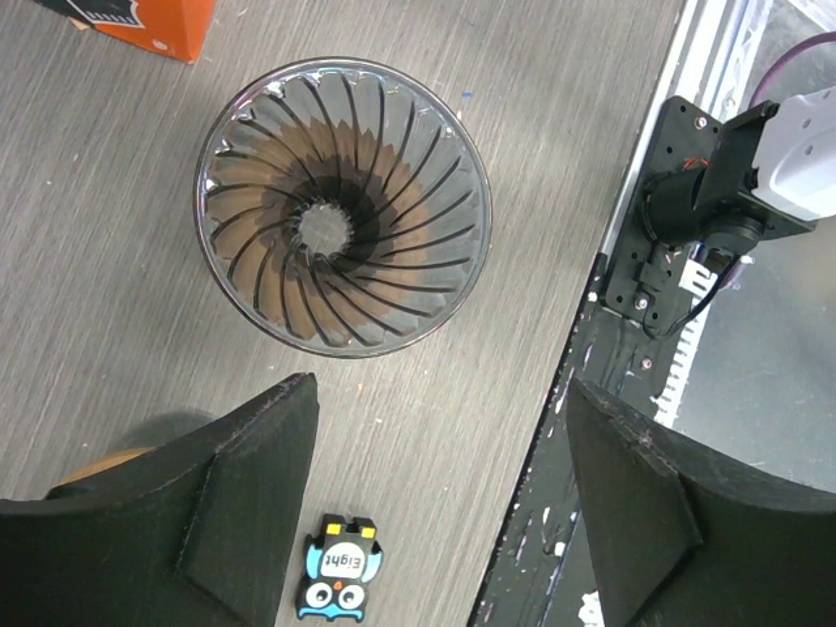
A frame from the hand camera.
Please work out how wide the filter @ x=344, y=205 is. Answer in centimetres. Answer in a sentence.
To grasp the filter @ x=344, y=205, the gripper must open about 10.8 cm.

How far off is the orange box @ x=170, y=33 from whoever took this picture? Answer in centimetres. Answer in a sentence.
The orange box @ x=170, y=33 lies at roughly 32.7 cm from the camera.

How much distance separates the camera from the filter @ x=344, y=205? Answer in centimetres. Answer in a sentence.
From the viewpoint of this photo, the filter @ x=344, y=205 is 27.2 cm away.

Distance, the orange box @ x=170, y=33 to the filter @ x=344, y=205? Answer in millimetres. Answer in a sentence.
distance from the orange box @ x=170, y=33 to the filter @ x=344, y=205 is roughly 168 mm

